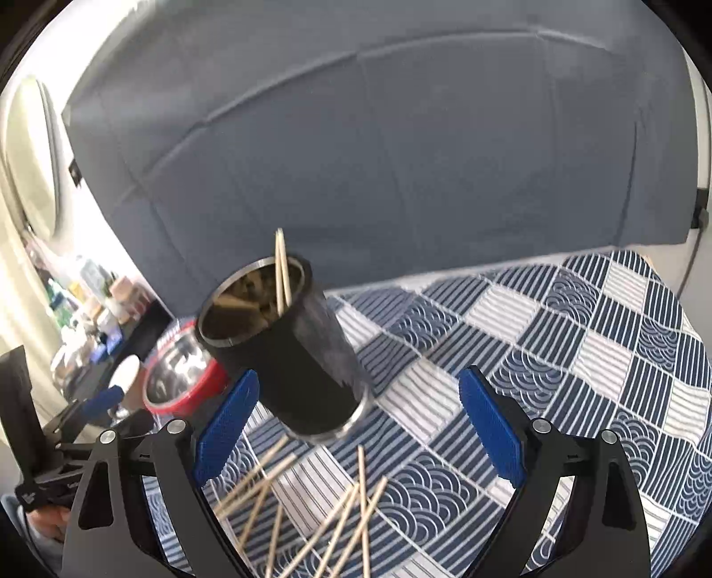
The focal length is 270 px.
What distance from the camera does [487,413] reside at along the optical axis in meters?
0.08

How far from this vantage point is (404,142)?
0.27 m

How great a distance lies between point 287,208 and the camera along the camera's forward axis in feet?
1.14

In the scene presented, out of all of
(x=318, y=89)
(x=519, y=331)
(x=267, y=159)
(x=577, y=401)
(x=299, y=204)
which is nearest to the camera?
(x=577, y=401)

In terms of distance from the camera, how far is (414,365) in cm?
29.6

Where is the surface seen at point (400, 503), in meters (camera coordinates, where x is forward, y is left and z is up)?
(0.187, -0.040, -0.181)

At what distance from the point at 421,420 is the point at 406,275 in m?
0.22

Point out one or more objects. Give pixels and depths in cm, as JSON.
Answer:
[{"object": "checked table", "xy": [579, 356], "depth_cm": 22.1}]

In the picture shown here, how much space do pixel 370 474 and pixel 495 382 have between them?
15.3 centimetres

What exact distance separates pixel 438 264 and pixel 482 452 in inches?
10.21

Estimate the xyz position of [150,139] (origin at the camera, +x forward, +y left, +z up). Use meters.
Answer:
(0.279, 0.313, 0.239)

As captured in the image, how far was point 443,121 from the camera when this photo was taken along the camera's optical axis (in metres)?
0.24

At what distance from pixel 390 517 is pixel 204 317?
0.24 m

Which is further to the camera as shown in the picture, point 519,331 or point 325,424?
point 519,331

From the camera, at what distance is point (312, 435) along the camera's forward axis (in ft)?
0.84

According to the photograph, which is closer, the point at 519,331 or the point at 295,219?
the point at 519,331

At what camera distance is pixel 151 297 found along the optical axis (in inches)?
21.08

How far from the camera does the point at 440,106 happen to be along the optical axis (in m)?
0.23
